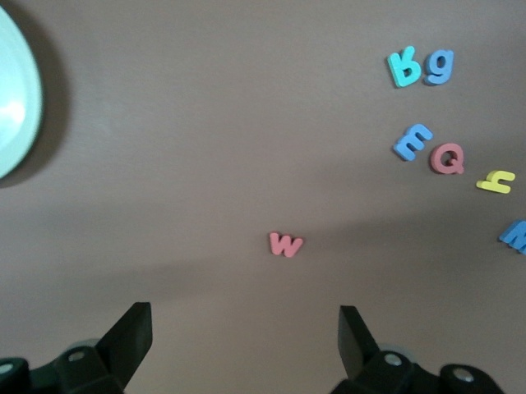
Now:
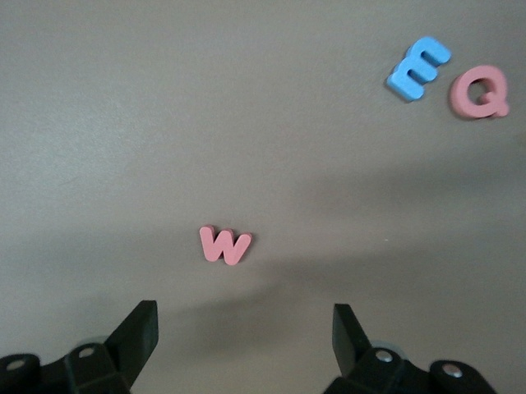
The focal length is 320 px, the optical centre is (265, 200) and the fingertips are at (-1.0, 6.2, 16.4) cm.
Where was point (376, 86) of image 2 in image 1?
[386, 149]
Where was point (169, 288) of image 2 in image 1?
[246, 271]
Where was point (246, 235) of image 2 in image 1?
[300, 238]
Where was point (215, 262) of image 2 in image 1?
[278, 255]
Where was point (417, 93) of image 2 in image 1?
[411, 157]
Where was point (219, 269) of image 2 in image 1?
[280, 260]
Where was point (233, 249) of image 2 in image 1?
[291, 247]
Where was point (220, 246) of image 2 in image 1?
[282, 245]
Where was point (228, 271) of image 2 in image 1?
[286, 261]
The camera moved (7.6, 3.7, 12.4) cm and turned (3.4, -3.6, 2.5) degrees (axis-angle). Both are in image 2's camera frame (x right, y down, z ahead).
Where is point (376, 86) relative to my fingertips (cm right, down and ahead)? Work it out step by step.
In image 1: (386, 149)
Lens distortion: small
Without the rotation = (386, 149) rotated by (-3.4, 3.6, -2.5) degrees = (406, 161)
Disparity in y = 161 - 86 = 75 px
Pixels from centre = 161 - 200 = -39 px
Depth = (focal length × move down - pixels from centre × move ahead) / disparity = (320 × 3.7 - (-39) × 12.4) / 75 = (1184 - (-483.6)) / 75 = 1667.6 / 75 = 22.2 cm
Right of the camera ≈ 7.8 cm
Down from the camera ≈ -8.0 cm
Offset = (right, down, depth) - fingertips = (7.8, -8.0, 22.2) - (-1.0, 6.2, 16.4) = (8.8, -14.2, 5.8) cm
If I closed now, would that point be between the fingertips? no
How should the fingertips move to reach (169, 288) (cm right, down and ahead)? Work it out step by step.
In image 1: (246, 271)
Lens distortion: small
Without the rotation = (246, 271) rotated by (-3.4, 3.6, -2.5) degrees = (270, 291)
Disparity in x = 270 - 169 = 101 px
Pixels from centre = 270 - 265 = 5 px
Depth = (focal length × move right - pixels from centre × move ahead) / disparity = (320 × 7.6 - 5 × 12.4) / 101 = (2432 - 62) / 101 = 2370 / 101 = 23.5 cm
Right of the camera = (x - centre x) × depth / focal length = (169 - 265) × 23.5 / 320 = -7.0 cm
Down from the camera = (y - centre y) × depth / focal length = (288 - 200) × 23.5 / 320 = 6.5 cm
Offset = (right, down, depth) - fingertips = (-7.0, 6.5, 23.5) - (-1.0, 6.2, 16.4) = (-6.0, 0.3, 7.1) cm
If I closed now, would that point be between the fingertips? no
